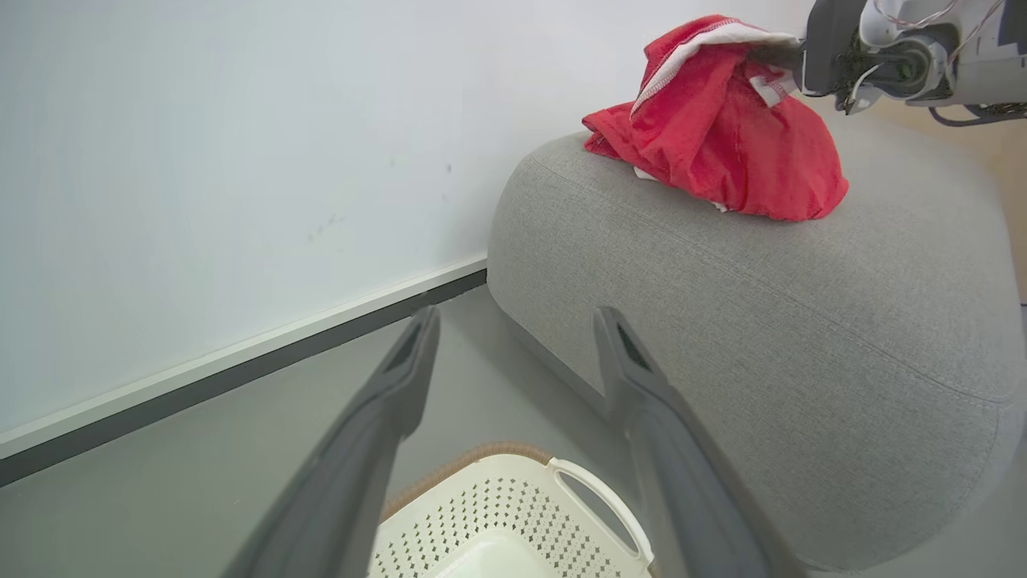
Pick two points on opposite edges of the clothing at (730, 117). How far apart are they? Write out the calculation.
True size ≈ 14.0 cm
Opposite edges: (698, 196), (766, 30)
Size in the image = √((766 - 698)² + (196 - 30)²) = 179 px
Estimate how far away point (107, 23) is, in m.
0.283
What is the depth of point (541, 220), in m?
0.460
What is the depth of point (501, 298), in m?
0.555
